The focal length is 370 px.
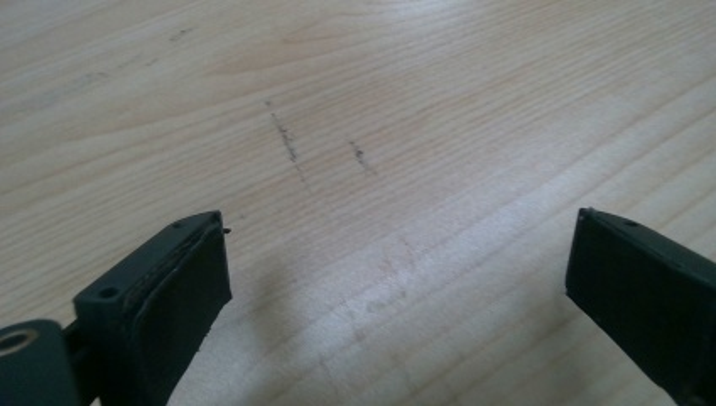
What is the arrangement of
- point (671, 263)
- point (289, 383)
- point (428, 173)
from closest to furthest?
point (671, 263) → point (289, 383) → point (428, 173)

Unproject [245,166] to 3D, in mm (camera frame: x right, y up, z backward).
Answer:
(-41, 13, -132)

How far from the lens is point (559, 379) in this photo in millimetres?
98

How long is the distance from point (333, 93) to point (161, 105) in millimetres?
70

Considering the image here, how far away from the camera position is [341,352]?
10.5 centimetres

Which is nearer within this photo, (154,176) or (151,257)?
(151,257)

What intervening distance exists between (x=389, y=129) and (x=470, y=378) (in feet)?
0.28

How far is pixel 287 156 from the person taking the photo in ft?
0.43

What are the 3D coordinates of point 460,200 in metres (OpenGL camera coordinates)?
(0.033, 0.001, -0.120)

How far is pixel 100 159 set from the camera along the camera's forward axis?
0.454 ft

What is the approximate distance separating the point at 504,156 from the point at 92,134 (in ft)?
0.51

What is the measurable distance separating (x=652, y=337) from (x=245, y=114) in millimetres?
136

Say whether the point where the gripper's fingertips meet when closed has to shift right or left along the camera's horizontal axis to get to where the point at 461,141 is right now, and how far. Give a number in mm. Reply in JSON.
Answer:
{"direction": "right", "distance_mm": 27}

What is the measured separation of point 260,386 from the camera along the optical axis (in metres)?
0.10

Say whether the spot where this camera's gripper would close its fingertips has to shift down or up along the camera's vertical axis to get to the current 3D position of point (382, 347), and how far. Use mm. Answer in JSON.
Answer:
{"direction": "down", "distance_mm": 34}

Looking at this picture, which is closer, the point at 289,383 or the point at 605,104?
the point at 289,383

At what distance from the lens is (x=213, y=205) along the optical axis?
127mm

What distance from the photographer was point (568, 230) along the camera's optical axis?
0.372 feet

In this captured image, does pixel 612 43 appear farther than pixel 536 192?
Yes

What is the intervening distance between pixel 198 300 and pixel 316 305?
0.04 meters

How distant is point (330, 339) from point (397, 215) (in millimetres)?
43

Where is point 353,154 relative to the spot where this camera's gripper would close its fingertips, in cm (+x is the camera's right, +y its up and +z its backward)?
(-1.1, 2.5, -1.6)

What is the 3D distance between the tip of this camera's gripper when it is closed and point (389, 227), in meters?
0.005

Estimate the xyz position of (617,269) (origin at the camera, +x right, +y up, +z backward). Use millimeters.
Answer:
(54, -14, -76)

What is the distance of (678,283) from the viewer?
64mm

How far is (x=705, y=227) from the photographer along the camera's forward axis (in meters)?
0.11

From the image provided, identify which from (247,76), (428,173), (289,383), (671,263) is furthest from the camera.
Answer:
(247,76)
